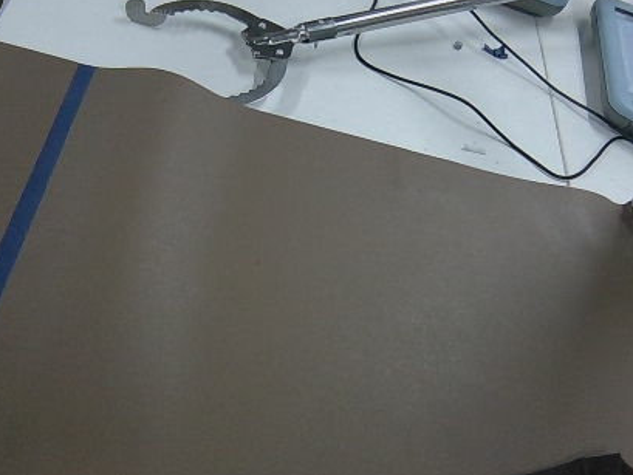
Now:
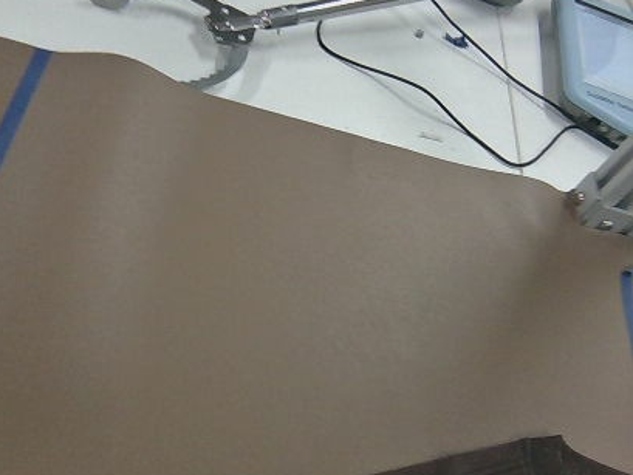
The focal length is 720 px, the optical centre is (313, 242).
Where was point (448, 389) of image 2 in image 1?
[509, 411]
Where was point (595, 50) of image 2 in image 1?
out of view
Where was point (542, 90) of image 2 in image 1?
[586, 100]
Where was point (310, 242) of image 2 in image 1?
[362, 259]
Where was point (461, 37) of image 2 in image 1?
[501, 48]
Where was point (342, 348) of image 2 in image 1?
[399, 370]
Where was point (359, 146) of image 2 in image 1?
[408, 159]
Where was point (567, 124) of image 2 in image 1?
[613, 135]
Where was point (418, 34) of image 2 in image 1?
[457, 46]
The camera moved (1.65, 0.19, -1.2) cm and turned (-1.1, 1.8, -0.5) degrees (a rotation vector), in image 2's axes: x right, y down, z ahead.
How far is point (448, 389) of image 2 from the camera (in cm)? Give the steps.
In image 1: (509, 411)
Lens distortion: small
With the camera's turn undone = (509, 411) rotated by (1.1, -1.8, 0.5) degrees = (483, 397)
Parallax in x = 483 − 448 = 35 px
Pixels from centre = 483 − 313 = 170 px
Depth = (focal length × move right − pixels from centre × move ahead) / parallax = (720 × 1.65 − 170 × (-1.2)) / 35 = (1188 − (-204)) / 35 = 1392 / 35 = 39.8 cm
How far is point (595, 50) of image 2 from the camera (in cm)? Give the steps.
In image 1: out of view, so can't triangulate
Estimated depth ≈ 79.1 cm
